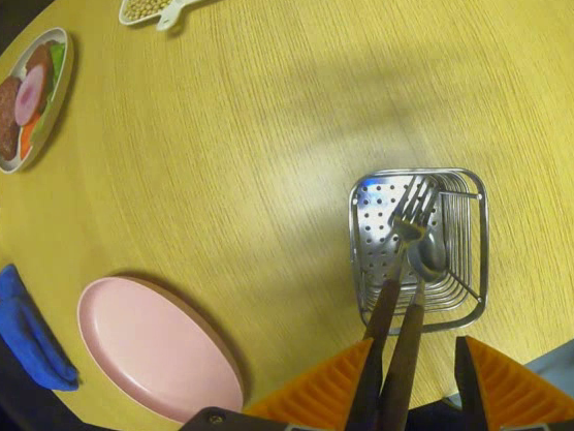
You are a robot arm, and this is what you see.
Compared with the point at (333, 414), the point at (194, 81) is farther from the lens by 8.0 in.
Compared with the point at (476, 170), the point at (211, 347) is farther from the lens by 2.0 in.
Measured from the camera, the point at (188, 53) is 11.4 in away.
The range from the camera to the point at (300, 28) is 10.5 in.
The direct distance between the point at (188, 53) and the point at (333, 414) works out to 13.5 in.
